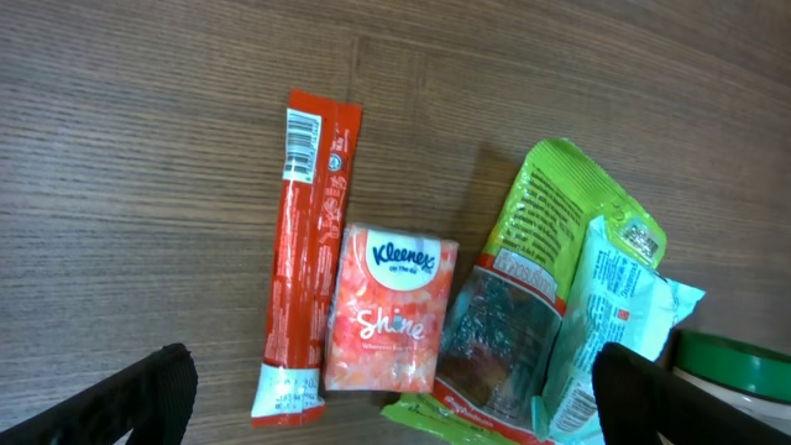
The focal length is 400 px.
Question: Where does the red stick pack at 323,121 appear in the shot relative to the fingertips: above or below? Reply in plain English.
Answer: In the shot, the red stick pack at 323,121 is above the fingertips.

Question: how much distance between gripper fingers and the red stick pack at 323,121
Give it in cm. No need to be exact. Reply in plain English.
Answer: Distance from the fingertips to the red stick pack: 13 centimeters.

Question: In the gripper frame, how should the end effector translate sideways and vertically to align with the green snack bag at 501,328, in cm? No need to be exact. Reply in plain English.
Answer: The in-plane displacement from the gripper axis to the green snack bag at 501,328 amounts to 5 centimeters to the right and 7 centimeters down.

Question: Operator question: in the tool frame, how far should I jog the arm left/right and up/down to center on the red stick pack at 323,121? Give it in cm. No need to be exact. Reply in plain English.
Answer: The in-plane displacement from the gripper axis to the red stick pack at 323,121 amounts to 3 centimeters to the left and 3 centimeters up.

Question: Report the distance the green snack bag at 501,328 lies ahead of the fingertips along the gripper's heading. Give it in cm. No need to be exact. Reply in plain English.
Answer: Along the gripper's pointing direction, the green snack bag at 501,328 lies ahead of the fingertips by 9 centimeters.

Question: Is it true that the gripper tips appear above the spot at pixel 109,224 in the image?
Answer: No.

